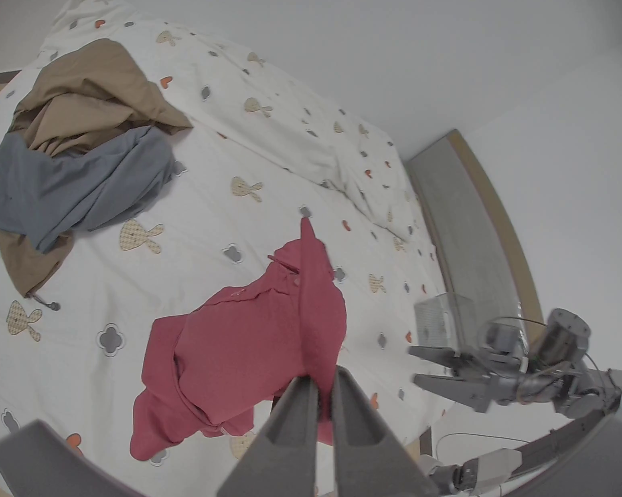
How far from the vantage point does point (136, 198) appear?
0.29m

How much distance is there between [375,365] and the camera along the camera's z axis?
0.49 metres

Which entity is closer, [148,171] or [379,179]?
[148,171]

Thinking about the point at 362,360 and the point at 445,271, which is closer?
the point at 362,360

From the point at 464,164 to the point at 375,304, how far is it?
3.403ft

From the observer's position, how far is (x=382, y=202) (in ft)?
2.37

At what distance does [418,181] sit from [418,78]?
24.94 inches

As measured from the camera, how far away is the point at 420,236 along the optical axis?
3.231 feet

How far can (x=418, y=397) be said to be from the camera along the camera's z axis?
21.12 inches

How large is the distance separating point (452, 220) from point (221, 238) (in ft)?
3.73

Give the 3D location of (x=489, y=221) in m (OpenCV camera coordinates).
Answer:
(0.886, -0.145, 0.827)

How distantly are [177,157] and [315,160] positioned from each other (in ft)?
1.24

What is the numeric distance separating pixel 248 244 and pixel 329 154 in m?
0.38

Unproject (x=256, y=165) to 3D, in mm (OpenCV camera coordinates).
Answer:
(-147, -225, 533)

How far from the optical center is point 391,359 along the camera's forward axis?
53.5 centimetres

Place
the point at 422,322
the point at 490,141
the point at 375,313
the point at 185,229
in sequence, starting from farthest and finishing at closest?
the point at 490,141 → the point at 422,322 → the point at 375,313 → the point at 185,229

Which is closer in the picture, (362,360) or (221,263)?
(221,263)

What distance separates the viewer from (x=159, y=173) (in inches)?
12.28

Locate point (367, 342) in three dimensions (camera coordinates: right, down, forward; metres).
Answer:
(0.151, 0.250, 0.510)

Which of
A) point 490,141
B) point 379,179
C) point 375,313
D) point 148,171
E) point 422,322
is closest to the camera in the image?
point 148,171

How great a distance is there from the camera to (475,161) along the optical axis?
3.219 feet

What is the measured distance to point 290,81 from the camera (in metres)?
0.74

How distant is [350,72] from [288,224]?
82.6 centimetres
